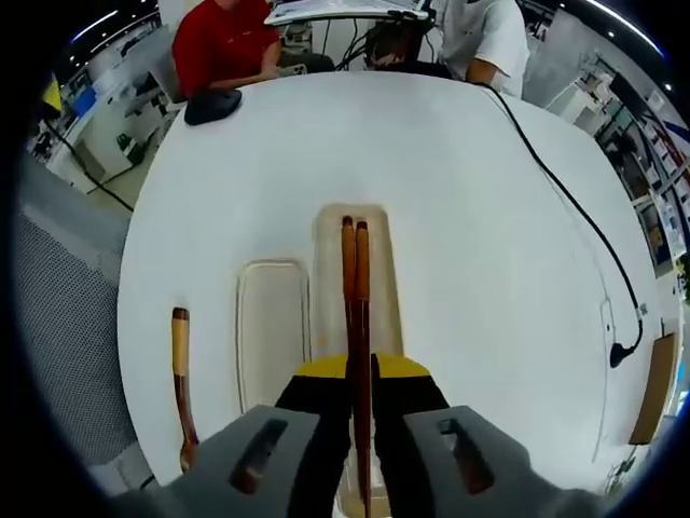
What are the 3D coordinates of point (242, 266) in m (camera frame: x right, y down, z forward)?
(-0.089, 0.009, 0.164)

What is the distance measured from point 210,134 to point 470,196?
0.319m

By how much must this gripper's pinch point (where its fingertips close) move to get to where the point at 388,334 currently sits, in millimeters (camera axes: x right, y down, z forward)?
(11, -2, 16)

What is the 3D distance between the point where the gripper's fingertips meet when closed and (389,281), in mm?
49

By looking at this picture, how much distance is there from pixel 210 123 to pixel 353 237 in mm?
270

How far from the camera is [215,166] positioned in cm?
20.1

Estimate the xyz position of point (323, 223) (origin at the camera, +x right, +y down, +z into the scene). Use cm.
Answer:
(-2.5, -2.4, 18.0)

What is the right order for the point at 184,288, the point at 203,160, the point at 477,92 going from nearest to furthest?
the point at 184,288
the point at 203,160
the point at 477,92

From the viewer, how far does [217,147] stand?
0.212 m

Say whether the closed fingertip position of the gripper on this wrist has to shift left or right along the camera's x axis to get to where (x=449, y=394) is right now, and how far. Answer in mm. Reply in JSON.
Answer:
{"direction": "right", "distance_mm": 59}

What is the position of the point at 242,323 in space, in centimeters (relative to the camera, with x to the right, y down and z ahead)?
(-8.3, 5.1, 14.7)

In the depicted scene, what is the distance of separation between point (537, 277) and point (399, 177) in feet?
0.571

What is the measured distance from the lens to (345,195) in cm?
19.2

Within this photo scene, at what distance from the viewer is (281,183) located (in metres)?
0.194

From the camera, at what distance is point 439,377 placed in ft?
0.465

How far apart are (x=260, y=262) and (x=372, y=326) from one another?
3.77 inches

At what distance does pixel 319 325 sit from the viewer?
151mm

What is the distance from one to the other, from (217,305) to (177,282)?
5.1cm

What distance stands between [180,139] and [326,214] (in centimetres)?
26.1

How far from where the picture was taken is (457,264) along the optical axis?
0.175 meters

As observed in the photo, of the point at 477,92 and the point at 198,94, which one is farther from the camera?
the point at 477,92

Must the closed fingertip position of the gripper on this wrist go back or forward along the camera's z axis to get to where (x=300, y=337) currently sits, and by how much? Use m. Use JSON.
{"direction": "forward", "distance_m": 0.019}

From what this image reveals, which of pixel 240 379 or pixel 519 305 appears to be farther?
pixel 519 305

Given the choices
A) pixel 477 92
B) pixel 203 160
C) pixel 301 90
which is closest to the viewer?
pixel 203 160

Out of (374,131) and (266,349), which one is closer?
(266,349)

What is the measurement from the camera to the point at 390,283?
157mm

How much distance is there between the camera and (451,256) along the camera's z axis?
177mm
